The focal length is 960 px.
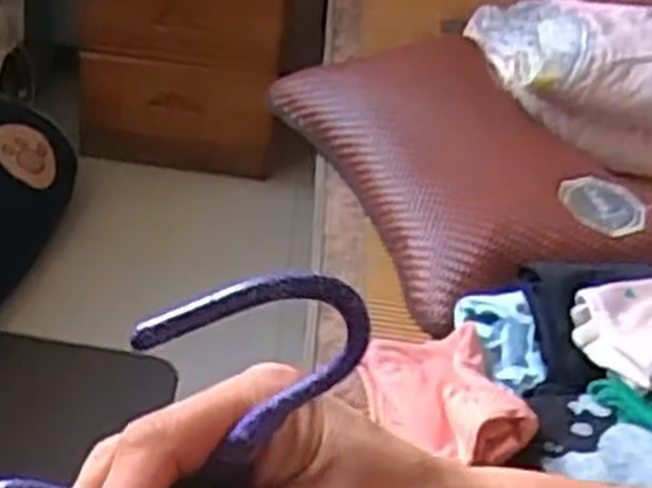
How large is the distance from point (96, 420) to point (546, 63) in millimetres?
831

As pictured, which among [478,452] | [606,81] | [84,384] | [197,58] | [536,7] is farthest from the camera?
[197,58]

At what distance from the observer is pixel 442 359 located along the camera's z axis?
0.845 metres

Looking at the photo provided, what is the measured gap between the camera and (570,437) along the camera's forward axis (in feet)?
2.528

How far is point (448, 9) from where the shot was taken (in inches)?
73.99

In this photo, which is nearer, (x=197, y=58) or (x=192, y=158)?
(x=197, y=58)

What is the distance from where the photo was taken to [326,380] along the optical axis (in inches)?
9.73

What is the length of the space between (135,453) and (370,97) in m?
0.907

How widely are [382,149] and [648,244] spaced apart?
0.975 feet

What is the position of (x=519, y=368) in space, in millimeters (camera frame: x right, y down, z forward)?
(161, 105, 837)

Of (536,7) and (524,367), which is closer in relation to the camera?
(524,367)

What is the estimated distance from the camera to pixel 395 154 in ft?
3.529

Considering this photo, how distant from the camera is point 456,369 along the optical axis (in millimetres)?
822

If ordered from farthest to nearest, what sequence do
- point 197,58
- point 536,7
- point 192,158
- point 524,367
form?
point 192,158 → point 197,58 → point 536,7 → point 524,367

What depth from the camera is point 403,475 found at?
0.273 meters

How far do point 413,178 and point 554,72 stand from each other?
0.653ft

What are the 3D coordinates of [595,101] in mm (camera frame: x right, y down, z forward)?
(301, -162, 1115)

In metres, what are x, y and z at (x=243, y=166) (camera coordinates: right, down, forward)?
(-0.188, -0.177, 2.180)

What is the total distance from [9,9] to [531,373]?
1.374m

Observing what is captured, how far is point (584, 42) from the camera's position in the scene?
1.116 metres

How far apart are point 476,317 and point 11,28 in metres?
1.295

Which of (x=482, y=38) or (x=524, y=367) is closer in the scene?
(x=524, y=367)

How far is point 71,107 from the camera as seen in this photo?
190.1cm
